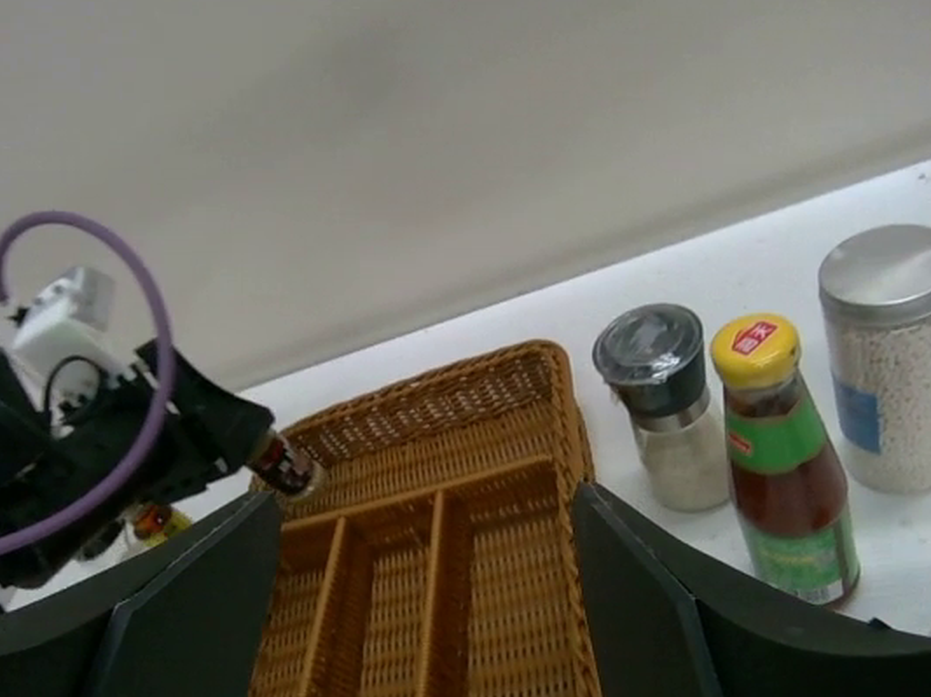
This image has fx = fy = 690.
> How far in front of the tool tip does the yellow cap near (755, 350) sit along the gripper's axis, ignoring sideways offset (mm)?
Roughly 110 millimeters.
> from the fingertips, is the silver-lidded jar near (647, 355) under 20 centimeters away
No.
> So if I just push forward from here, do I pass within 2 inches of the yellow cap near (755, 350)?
No.
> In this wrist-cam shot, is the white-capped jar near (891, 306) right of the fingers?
Yes.
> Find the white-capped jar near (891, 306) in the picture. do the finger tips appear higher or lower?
Lower.
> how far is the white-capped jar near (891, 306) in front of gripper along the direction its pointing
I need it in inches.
Roughly 5.9 inches.
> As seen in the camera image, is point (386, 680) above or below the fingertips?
Below.
